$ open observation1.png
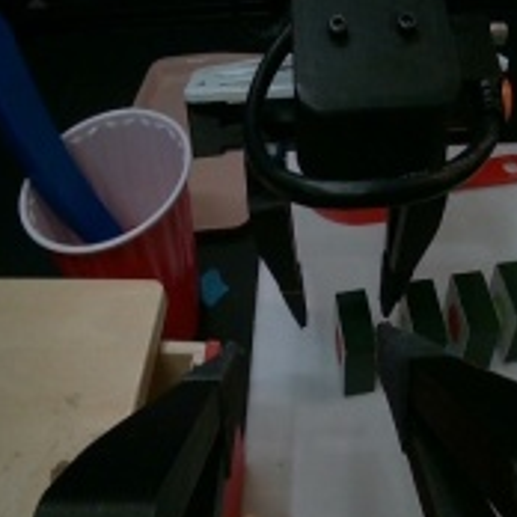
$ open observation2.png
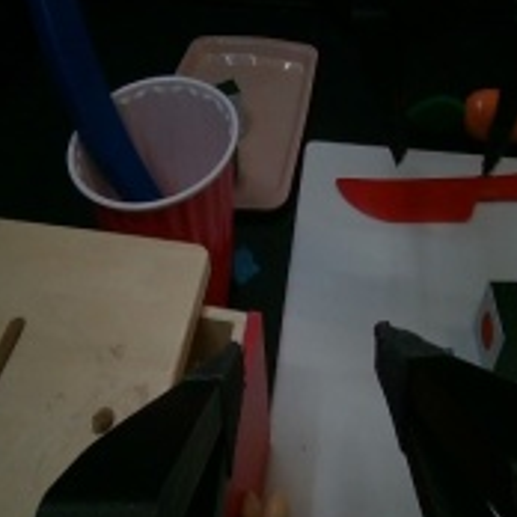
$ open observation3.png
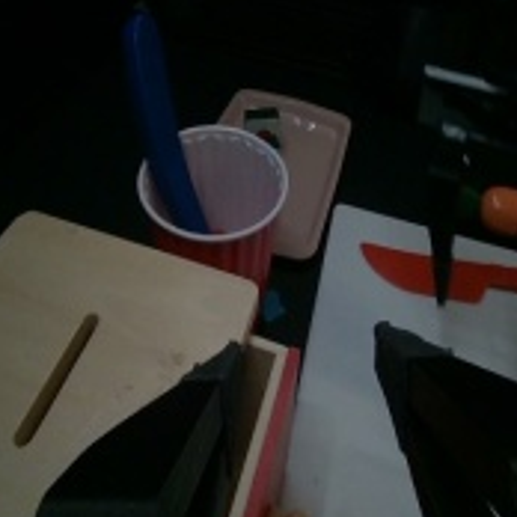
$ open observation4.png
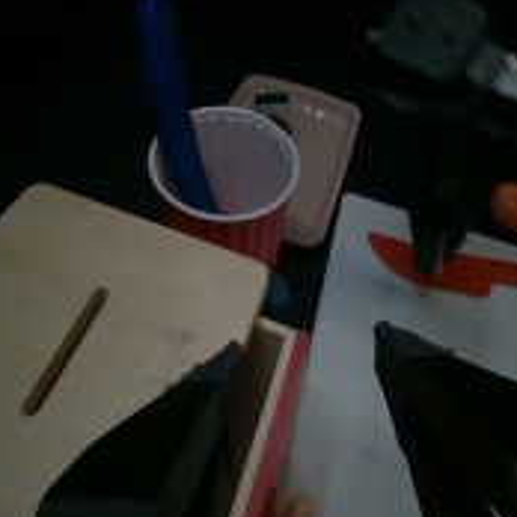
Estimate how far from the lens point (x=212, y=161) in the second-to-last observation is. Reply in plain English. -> The camera is separated from point (x=212, y=161) in the second-to-last observation by 345 millimetres.
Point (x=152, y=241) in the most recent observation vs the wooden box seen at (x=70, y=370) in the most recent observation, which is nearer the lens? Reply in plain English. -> Out of point (x=152, y=241) in the most recent observation and the wooden box seen at (x=70, y=370) in the most recent observation, closest to the camera is the wooden box seen at (x=70, y=370) in the most recent observation.
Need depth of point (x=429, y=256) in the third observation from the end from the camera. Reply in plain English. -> In camera coordinates, point (x=429, y=256) in the third observation from the end has a depth of 335 millimetres.
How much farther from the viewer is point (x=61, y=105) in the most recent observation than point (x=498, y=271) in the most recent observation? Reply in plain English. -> With point (x=498, y=271) in the most recent observation set to zero depth, point (x=61, y=105) in the most recent observation sits at 137 millimetres.
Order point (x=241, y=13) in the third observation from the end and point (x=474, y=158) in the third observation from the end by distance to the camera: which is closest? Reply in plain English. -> Between point (x=241, y=13) in the third observation from the end and point (x=474, y=158) in the third observation from the end, the lens is nearest to point (x=474, y=158) in the third observation from the end.
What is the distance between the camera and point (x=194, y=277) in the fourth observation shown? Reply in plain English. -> Point (x=194, y=277) in the fourth observation shown lies at roughly 235 millimetres from the camera.
